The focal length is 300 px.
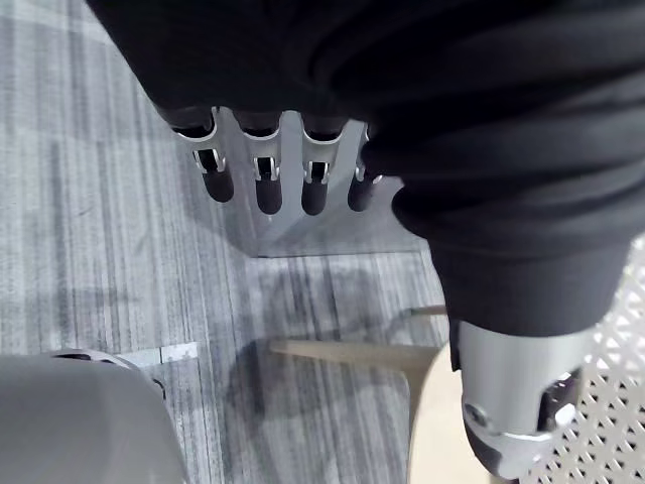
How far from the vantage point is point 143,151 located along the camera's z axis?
56.8cm

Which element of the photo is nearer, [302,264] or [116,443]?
[116,443]

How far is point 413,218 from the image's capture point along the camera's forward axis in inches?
2.81

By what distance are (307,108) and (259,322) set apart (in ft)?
1.829

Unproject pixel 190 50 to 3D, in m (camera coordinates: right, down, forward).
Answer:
(-0.030, -0.042, 0.065)

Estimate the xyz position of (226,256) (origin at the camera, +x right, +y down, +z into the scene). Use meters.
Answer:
(-0.203, 0.010, 0.593)

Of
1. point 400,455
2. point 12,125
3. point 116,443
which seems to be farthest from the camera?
point 400,455

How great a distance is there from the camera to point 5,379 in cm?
14.4

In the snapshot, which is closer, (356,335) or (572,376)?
(572,376)

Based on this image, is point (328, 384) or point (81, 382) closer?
point (81, 382)

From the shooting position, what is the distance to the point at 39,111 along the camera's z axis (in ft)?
1.671

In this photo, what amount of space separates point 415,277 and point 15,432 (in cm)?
75.5

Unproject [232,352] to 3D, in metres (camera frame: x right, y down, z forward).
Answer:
(-0.181, 0.186, 0.562)

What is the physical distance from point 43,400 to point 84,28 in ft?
2.369

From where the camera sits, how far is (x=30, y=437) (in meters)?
0.129

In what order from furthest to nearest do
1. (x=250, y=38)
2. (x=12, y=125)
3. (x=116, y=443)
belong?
(x=12, y=125) > (x=116, y=443) > (x=250, y=38)

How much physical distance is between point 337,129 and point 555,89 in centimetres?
8.5

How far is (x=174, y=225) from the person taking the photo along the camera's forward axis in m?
0.565

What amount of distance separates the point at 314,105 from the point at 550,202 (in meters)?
0.058

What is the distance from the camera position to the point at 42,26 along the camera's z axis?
535 mm

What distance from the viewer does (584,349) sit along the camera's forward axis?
74mm

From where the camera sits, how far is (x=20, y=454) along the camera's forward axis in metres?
0.122

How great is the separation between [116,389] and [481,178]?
21.7 centimetres
